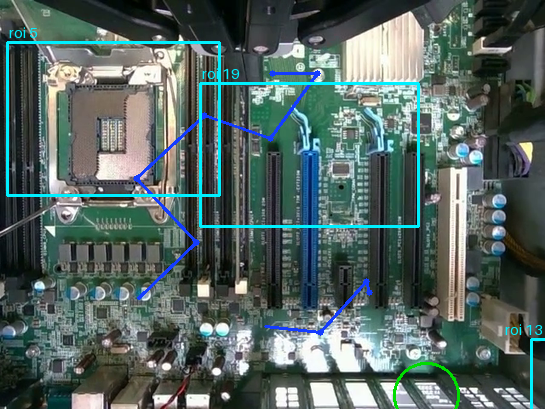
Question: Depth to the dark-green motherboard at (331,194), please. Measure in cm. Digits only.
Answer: 19.9

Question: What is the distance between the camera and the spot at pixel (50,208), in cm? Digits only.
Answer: 18.9

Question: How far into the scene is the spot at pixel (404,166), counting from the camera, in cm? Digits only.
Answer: 19.6

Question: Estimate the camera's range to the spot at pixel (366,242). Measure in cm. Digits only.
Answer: 20.0

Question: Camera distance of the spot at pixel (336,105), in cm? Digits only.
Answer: 19.7

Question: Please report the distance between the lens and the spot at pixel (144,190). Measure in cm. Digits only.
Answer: 19.4

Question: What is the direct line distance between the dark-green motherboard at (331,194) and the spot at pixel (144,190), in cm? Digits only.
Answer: 11.0

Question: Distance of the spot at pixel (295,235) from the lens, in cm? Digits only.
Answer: 20.0

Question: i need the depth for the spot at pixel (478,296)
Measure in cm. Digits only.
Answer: 19.1

